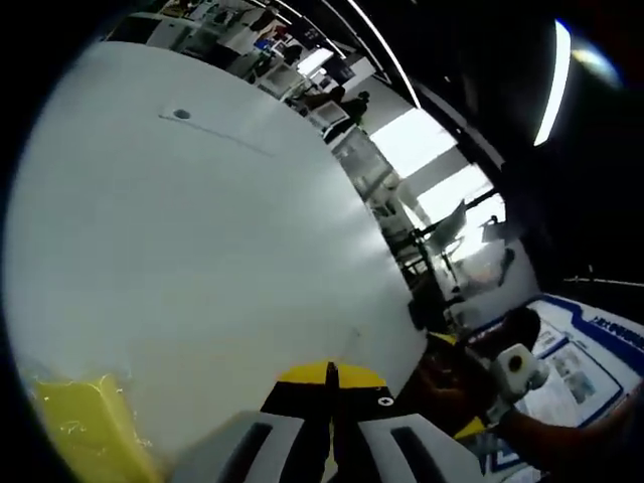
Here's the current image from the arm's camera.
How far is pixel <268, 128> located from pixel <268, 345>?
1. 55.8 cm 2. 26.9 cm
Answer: 1. 55.8 cm
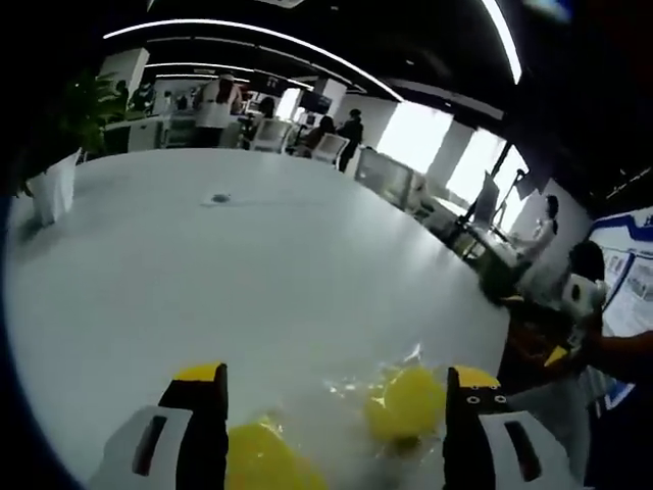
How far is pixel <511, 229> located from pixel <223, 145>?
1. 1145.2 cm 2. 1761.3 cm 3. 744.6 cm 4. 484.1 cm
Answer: 4. 484.1 cm
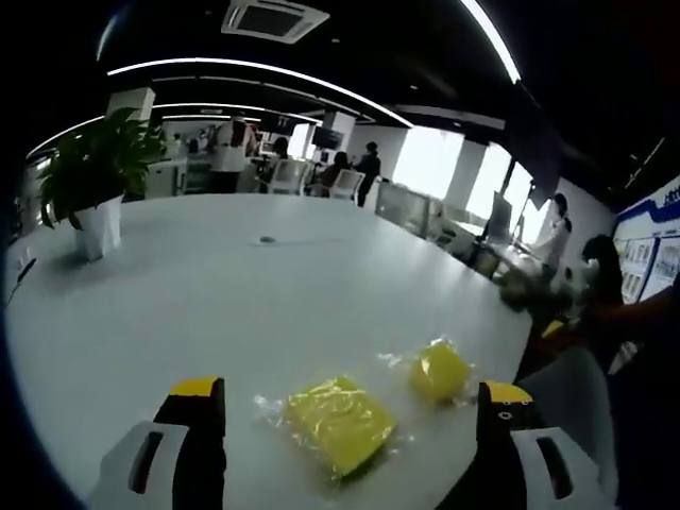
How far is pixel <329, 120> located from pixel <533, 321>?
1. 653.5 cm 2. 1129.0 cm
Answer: 1. 653.5 cm
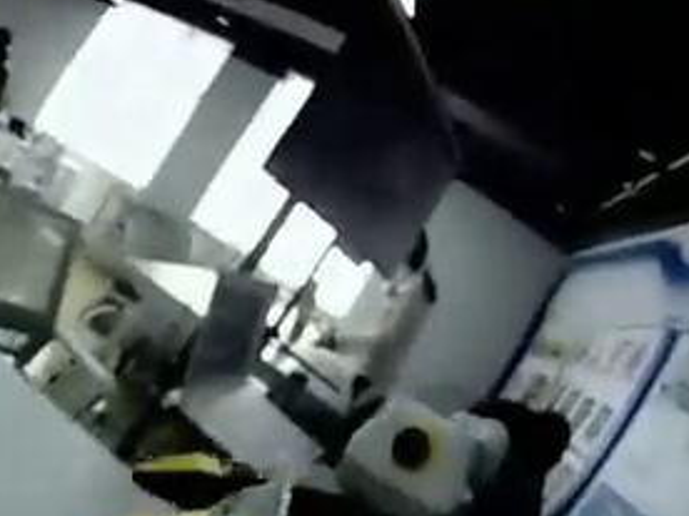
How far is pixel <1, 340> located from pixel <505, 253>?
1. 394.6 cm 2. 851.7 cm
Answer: 1. 394.6 cm
